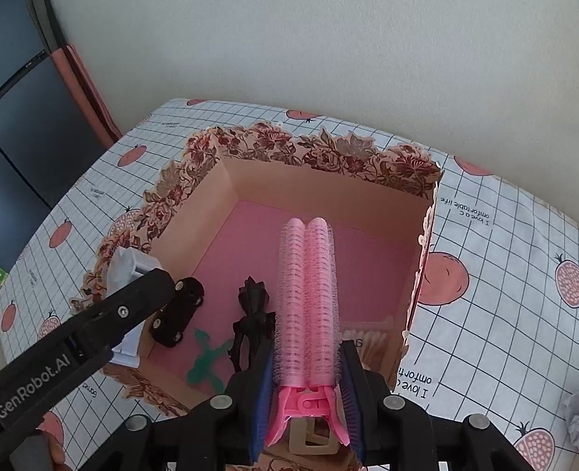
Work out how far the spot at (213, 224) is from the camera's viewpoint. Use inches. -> The camera is 12.7 in from the spot at (213, 224).
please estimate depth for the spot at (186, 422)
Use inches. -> The spot at (186, 422) sits about 2.4 in away.
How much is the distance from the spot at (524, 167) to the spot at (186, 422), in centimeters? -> Approximately 50.7 cm.
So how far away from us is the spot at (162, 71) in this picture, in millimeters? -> It's 690 mm away.
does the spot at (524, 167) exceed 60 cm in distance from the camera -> nope
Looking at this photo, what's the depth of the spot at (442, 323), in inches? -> It's about 9.0 in away.
